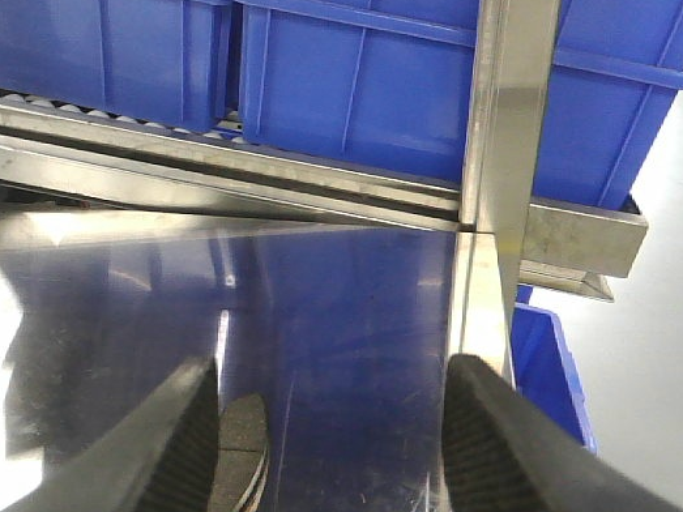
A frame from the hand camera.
Operator: Which has more distance from the camera: the spot at pixel (391,21) or the spot at pixel (419,359)?
Robot: the spot at pixel (391,21)
Operator: Tell me the distance from the viewpoint to the spot at pixel (88,349). A rough figure will do.
Robot: 49 cm
Operator: is the spot at pixel (619,243) closer than 36 cm to the camera
Answer yes or no.
Robot: no
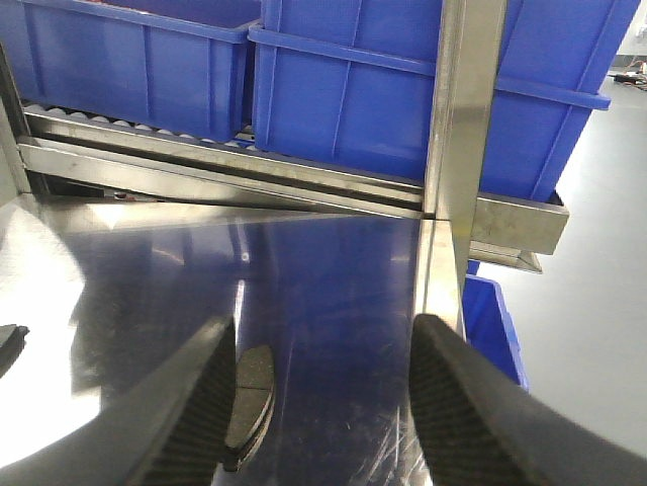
Operator: Which has more distance from the camera: the spot at pixel (31,472) or the spot at pixel (424,201)?
Robot: the spot at pixel (424,201)
Operator: Tell me the distance from the viewpoint to the spot at pixel (288,312). A rough figure will do.
Robot: 49 cm
Operator: is the spot at pixel (304,325) closer than 20 cm to the camera
Answer yes or no.
Robot: no
